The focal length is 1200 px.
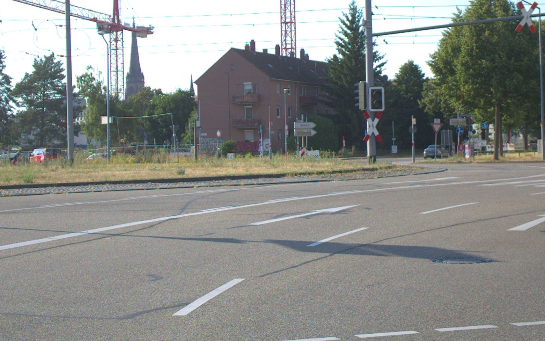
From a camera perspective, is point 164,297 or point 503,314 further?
point 164,297

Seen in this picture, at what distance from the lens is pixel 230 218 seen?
846 inches

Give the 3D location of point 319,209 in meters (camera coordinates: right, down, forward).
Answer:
(0.91, 0.75, 23.27)

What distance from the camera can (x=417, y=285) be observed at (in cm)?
1213

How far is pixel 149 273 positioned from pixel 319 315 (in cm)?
359

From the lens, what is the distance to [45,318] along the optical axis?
33.2 feet

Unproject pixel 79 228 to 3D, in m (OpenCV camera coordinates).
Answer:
(-3.17, 0.95, 19.63)

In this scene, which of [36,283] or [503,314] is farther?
[36,283]

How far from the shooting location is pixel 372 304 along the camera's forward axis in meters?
11.0

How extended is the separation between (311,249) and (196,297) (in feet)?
15.7

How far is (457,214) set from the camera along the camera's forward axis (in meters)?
21.8

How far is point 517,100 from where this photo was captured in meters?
77.3

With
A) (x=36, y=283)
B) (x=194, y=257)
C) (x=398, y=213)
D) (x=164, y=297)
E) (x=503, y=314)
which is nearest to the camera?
(x=503, y=314)

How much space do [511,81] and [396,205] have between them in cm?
5431

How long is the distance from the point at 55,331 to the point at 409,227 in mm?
10416

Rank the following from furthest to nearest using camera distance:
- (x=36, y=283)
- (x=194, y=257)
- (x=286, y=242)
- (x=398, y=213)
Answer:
(x=398, y=213) → (x=286, y=242) → (x=194, y=257) → (x=36, y=283)

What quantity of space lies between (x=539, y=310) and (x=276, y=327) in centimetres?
248

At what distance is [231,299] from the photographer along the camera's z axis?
11.2m

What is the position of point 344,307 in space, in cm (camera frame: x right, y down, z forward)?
(64, 121, 1065)

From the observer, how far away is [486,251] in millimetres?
15623

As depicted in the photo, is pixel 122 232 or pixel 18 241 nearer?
pixel 18 241

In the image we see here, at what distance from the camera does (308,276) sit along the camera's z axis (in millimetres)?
13050

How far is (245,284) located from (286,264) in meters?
1.98
